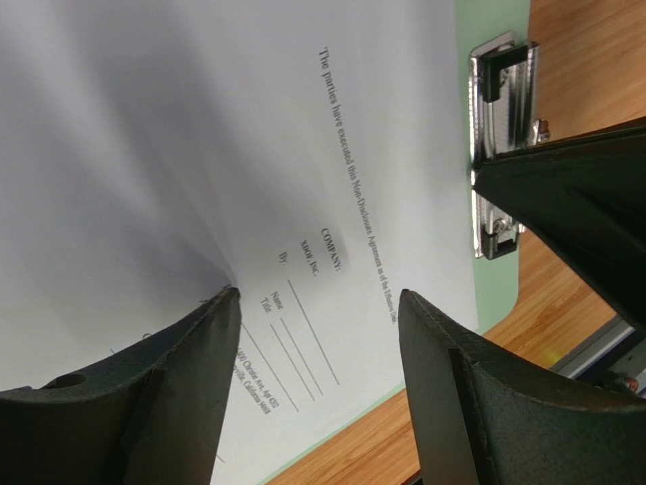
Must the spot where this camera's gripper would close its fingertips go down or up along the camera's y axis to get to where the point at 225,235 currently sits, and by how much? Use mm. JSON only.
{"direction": "up", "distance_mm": 23}

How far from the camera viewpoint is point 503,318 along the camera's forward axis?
0.26 metres

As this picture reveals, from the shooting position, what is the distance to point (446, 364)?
9.5cm

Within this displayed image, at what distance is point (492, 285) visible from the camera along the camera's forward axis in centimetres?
23.4

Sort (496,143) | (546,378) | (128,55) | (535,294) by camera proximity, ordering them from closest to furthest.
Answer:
(546,378) → (128,55) → (496,143) → (535,294)

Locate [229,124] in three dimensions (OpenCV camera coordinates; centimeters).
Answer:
(-2.6, -3.3, 12.3)

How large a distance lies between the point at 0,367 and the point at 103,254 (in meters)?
0.04

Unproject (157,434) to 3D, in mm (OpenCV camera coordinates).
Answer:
(-27, 31, 71)

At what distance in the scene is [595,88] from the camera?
0.20 metres

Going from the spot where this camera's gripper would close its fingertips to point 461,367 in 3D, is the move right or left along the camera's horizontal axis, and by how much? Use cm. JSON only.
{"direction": "right", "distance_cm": 3.0}

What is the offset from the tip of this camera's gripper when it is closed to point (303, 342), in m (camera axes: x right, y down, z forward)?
(-0.006, 0.021, 0.031)

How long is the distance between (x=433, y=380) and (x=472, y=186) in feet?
0.35

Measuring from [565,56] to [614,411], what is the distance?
179 mm

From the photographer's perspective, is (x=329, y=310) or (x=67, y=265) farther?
(x=329, y=310)

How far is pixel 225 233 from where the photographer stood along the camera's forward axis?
138 mm

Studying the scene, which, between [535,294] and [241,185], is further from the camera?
[535,294]

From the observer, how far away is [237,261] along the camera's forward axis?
146 millimetres

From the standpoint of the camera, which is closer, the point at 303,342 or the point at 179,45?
the point at 179,45

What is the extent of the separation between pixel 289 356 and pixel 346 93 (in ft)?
0.34

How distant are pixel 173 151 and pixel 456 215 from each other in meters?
0.12

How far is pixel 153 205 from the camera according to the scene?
12.3 cm

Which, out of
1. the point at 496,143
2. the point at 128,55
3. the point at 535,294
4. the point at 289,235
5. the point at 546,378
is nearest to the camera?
the point at 546,378

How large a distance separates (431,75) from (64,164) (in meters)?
0.12

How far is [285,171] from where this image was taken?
13.9cm

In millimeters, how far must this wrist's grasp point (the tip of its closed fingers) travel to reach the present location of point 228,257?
33

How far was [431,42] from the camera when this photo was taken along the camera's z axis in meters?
0.14

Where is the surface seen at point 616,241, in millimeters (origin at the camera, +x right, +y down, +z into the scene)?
(99, 0, 147)
